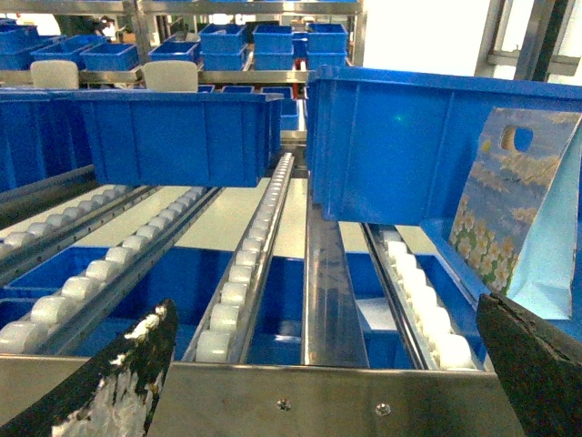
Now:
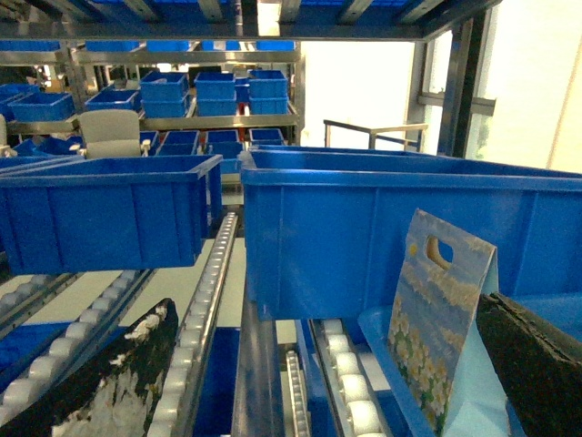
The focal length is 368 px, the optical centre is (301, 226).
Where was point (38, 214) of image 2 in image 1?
[121, 128]
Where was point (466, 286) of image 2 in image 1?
[545, 160]
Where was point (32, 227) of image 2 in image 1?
[115, 140]
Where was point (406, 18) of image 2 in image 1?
out of view
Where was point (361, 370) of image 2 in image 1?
[420, 267]
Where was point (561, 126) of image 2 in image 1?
out of view
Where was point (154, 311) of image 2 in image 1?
on the gripper
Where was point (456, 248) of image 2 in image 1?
[538, 127]
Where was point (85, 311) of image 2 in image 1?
[162, 211]
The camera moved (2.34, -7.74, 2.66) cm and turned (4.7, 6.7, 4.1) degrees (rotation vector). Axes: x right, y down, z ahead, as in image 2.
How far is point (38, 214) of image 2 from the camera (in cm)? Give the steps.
In image 1: (121, 128)
Lens distortion: small
With the camera's turn undone = (121, 128) rotated by (-4.7, -6.7, -4.1) degrees = (62, 169)
Disparity in y = 169 - 214 = -45 px
Pixels from centre = 169 - 226 = -57 px
Depth = (focal length * move down - pixels from centre * move ahead) / disparity = (368 * (-7.74) - (-57) * 2.66) / (-45) = (-2848.32 - (-151.62)) / (-45) = -2696.7 / (-45) = 59.9 cm
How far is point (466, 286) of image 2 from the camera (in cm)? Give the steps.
In image 1: (545, 160)
Lens distortion: small
With the camera's turn undone = (545, 160) rotated by (-4.7, -6.7, -4.1) degrees = (481, 180)
Disparity in y = 180 - 286 = -106 px
Pixels from centre = 180 - 226 = -46 px
Depth = (focal length * move down - pixels from centre * move ahead) / disparity = (368 * (-7.74) - (-46) * 2.66) / (-106) = (-2848.32 - (-122.36)) / (-106) = -2725.96 / (-106) = 25.7 cm
